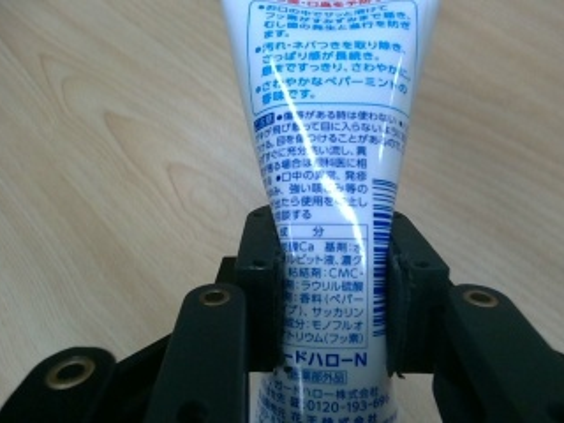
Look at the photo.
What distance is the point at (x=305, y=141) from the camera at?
0.081 m

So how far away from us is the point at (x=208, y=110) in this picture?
0.214 m

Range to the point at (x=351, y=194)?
0.080 m

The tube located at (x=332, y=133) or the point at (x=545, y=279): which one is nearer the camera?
The tube located at (x=332, y=133)

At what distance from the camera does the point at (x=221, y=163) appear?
0.200 m

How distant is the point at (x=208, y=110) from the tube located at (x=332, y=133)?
0.148 m

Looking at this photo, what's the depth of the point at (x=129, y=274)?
0.186 m

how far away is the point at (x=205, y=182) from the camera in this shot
0.198 m

